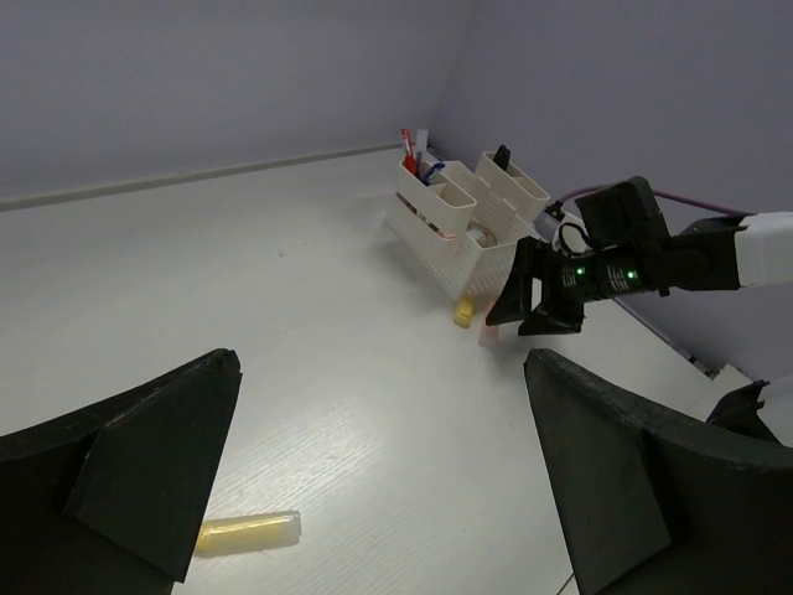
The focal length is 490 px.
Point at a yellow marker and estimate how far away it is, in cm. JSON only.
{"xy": [276, 529], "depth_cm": 40.4}
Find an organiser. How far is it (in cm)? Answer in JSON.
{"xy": [488, 205], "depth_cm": 74.8}
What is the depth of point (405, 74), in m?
0.910
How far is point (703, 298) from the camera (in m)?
0.769
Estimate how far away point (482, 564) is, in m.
0.442
